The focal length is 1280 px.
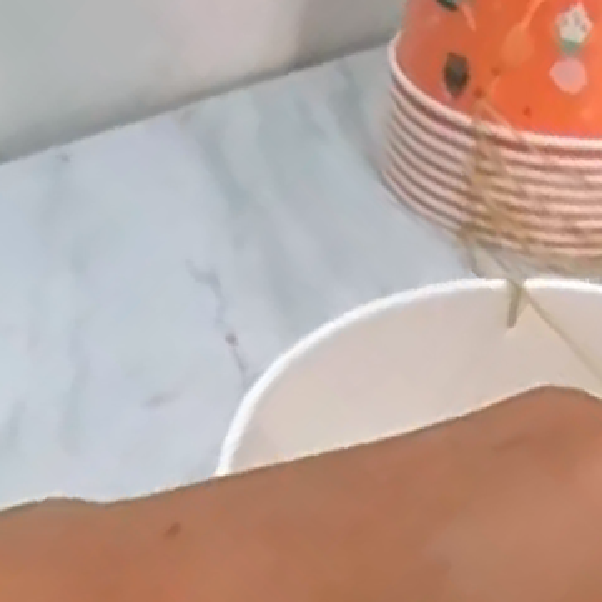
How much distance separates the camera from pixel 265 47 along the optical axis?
0.731 metres

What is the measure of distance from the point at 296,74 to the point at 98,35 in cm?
12.0

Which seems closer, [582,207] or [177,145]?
[582,207]

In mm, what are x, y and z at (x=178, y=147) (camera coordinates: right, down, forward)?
(-62, -79, 653)

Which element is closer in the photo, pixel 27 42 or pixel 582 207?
pixel 582 207

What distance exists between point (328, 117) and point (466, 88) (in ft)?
0.438

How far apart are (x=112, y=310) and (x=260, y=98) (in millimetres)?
201

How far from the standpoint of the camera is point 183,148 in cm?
65.3

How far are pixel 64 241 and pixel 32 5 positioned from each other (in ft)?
0.445

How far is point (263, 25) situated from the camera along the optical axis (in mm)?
724

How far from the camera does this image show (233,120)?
0.687 m

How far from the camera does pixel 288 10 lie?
0.727 m

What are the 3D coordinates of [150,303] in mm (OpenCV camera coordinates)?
(-65, 1, 557)

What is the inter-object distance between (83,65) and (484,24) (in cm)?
23.1

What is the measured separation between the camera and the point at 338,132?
0.679m

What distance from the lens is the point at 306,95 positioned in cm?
71.2

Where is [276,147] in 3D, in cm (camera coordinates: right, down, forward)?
(-1.2, -7.9, 65.8)

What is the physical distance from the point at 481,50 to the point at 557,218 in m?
0.086

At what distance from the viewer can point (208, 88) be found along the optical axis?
28.51 inches

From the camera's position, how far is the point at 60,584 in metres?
0.187
